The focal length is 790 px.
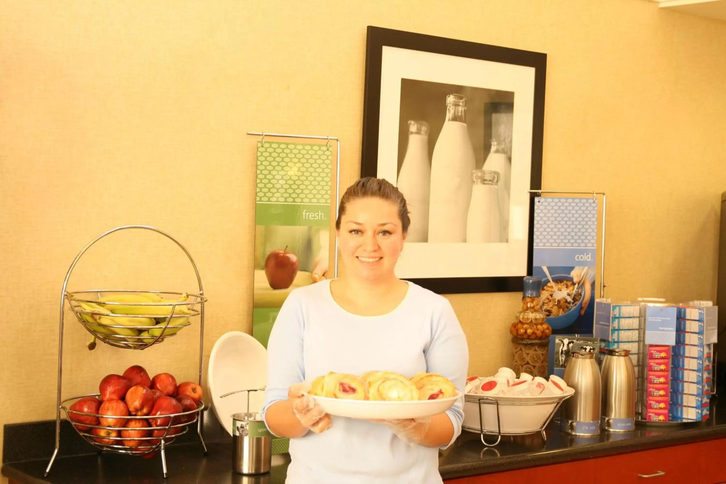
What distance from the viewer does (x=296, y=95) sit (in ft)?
7.04

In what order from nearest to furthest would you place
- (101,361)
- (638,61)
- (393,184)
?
(101,361), (393,184), (638,61)

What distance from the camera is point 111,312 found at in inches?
68.7

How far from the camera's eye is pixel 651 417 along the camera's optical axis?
2340mm

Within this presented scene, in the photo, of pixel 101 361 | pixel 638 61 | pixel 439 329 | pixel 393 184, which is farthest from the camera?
pixel 638 61

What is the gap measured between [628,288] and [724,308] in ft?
1.26

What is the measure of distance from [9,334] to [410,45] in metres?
1.33

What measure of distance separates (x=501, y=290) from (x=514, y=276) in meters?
0.07

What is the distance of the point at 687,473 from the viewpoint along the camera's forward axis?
7.45ft

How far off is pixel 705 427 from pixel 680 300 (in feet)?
2.42

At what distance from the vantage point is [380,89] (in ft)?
7.46

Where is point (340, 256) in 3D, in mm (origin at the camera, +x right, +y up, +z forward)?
(-63, -40, 2230)

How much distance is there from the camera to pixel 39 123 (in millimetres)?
1799

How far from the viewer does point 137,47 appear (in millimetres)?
1906

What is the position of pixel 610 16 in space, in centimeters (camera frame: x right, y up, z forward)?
(85, 78, 272)

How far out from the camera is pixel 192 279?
2014 mm

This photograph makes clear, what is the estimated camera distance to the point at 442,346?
5.02ft

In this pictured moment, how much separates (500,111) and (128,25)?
118 cm

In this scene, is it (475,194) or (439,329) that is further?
(475,194)

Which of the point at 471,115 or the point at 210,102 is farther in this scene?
the point at 471,115

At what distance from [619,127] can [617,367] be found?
93 centimetres

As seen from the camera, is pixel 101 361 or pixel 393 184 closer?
pixel 101 361

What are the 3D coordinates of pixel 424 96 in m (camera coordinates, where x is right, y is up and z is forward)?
(0.18, 0.43, 2.36)
